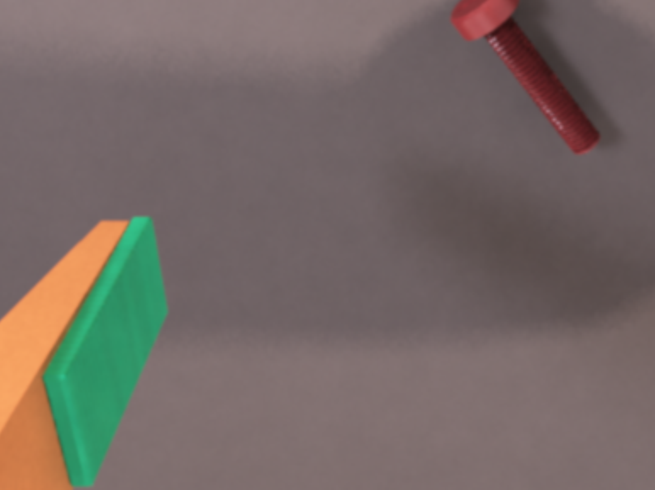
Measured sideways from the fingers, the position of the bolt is 1.4 centimeters to the right.
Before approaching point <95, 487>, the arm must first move 8.1 centimeters to the left and 9.9 centimeters down.
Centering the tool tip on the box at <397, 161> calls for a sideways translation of 0.8 centimeters to the left.
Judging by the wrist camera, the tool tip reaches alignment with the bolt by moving up.
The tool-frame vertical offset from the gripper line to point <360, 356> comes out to 6.0 centimeters down.
